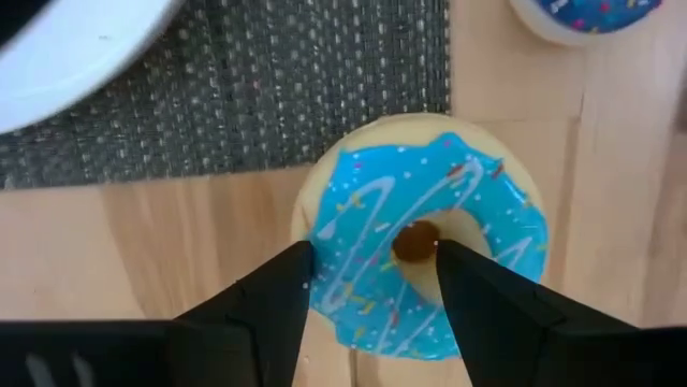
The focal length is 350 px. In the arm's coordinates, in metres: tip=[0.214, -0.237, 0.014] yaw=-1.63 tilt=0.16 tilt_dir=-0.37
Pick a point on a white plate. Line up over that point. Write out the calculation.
White plate: pixel (82, 39)
Going straight down, the gripper lands at: (378, 258)
Gap right in the picture: about -0.085 m
Gap up in the picture: about 0.066 m
Picture right, in the arm's axes = (cos(yaw), sin(yaw)) = (cos(-1.63), sin(-1.63)) = (-0.059, -0.998)
Picture up, in the arm's axes = (-sin(yaw), cos(yaw)) = (0.998, -0.059)
Move = gap right * picture right + gap up * picture up = -0.085 * (-0.059, -0.998) + 0.066 * (0.998, -0.059) = (0.071, 0.081) m
Target = tip + move = (0.214, -0.237) + (0.071, 0.081) = (0.285, -0.156) m
Length of the move = sqrt(0.071^2 + 0.081^2) = 0.108 m
Lined up before the move (within 0.02 m)? 0.108 >= 0.02, so no
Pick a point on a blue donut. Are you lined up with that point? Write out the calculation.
Blue donut: pixel (394, 183)
Going straight down, the gripper lands at: (378, 258)
Gap right in the picture: about 0.004 m
Gap up in the picture: about 0.024 m
Picture right, in the arm's axes = (cos(yaw), sin(yaw)) = (cos(-1.63), sin(-1.63)) = (-0.059, -0.998)
Picture up, in the arm's axes = (-sin(yaw), cos(yaw)) = (0.998, -0.059)
Move = gap right * picture right + gap up * picture up = 0.004 * (-0.059, -0.998) + 0.024 * (0.998, -0.059) = (0.024, -0.005) m
Target = tip + move = (0.214, -0.237) + (0.024, -0.005) = (0.238, -0.242) m
Length of the move = sqrt(0.024^2 + (-0.005)^2) = 0.025 m
Lined up (within 0.02 m)? 0.025 >= 0.02, so no
